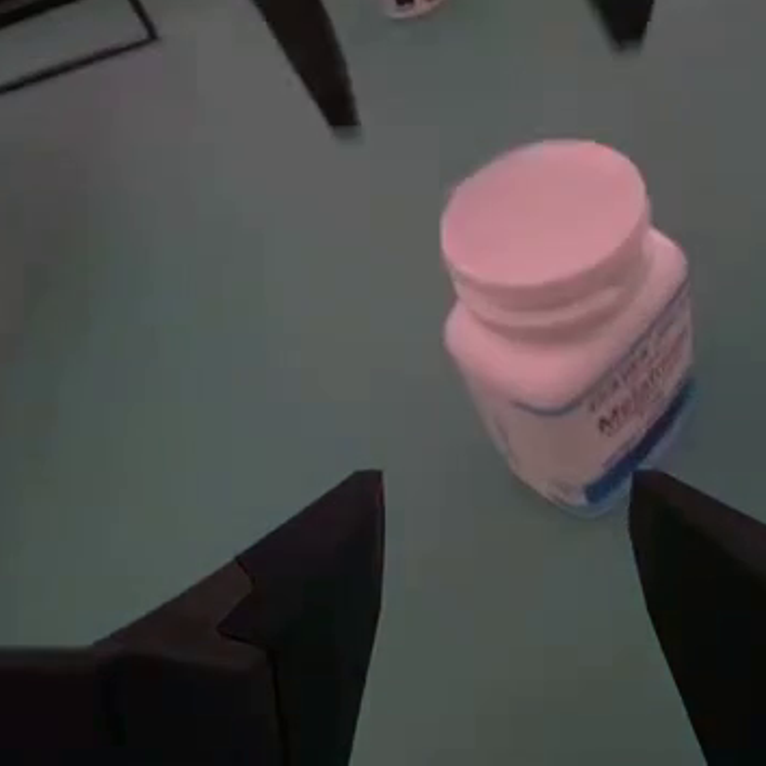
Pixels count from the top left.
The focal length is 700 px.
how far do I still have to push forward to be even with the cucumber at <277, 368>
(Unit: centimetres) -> No cucumber in view, so I can't say.
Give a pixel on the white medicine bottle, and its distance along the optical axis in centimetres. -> <570, 323>, 12.9 centimeters
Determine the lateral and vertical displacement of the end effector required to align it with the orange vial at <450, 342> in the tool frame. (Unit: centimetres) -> I don't see an orange vial.
